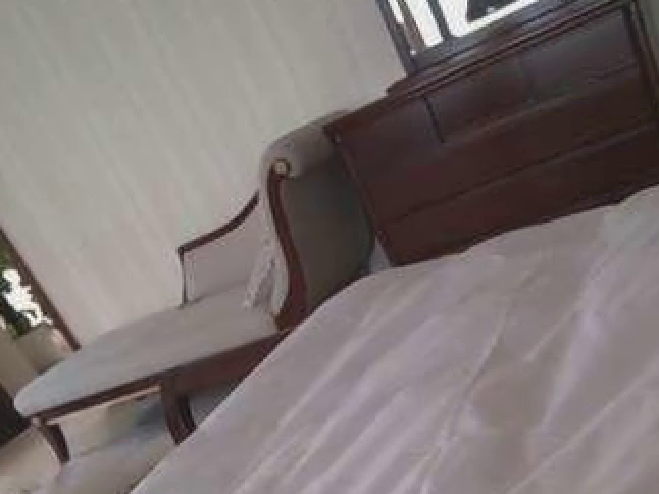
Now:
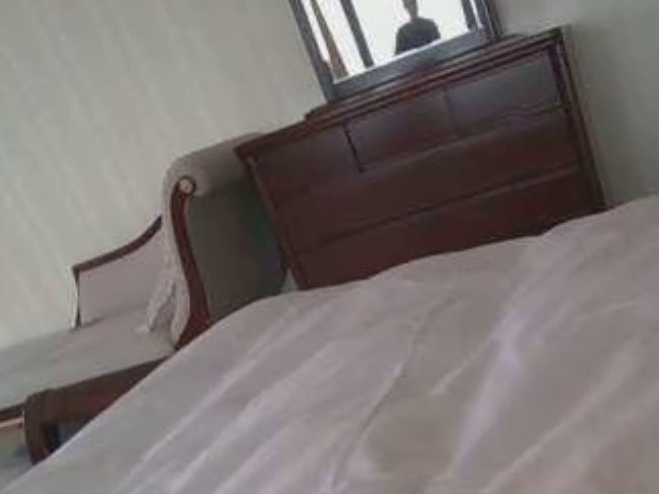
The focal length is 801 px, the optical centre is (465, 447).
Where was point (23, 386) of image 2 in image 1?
[142, 363]
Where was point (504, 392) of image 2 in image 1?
[587, 357]
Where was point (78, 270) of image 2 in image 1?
[183, 251]
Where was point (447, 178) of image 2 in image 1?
[526, 143]
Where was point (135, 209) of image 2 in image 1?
[232, 190]
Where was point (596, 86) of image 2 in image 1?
out of view
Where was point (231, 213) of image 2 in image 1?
[322, 189]
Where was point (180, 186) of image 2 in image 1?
[275, 169]
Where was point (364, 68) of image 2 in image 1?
[440, 35]
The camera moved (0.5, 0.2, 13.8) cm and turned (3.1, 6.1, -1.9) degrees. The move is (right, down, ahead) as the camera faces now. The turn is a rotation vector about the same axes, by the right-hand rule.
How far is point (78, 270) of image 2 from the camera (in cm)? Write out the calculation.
Match in image 1: (183, 251)
Lens distortion: small
Corrected for the turn = (183, 251) rotated by (-3.1, -6.1, 1.9) degrees = (94, 278)
Shift in x = 94 - 78 = 16 px
Pixels from centre = 94 - 465 = -371 px
Depth = (focal length × move right - pixels from centre × move ahead) / shift = (801 × 0.5 - (-371) × 13.8) / 16 = (400.5 - (-5119.8)) / 16 = 5520.3 / 16 = 345.0 cm
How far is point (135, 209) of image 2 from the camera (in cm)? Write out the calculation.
Match in image 1: (232, 190)
Lens distortion: small
Corrected for the turn = (232, 190) rotated by (-3.1, -6.1, 1.9) degrees = (149, 219)
Shift in x = 149 - 135 = 14 px
Pixels from centre = 149 - 465 = -316 px
Depth = (focal length × move right - pixels from centre × move ahead) / shift = (801 × 0.5 - (-316) × 13.8) / 14 = (400.5 - (-4360.8)) / 14 = 4761.3 / 14 = 340.1 cm
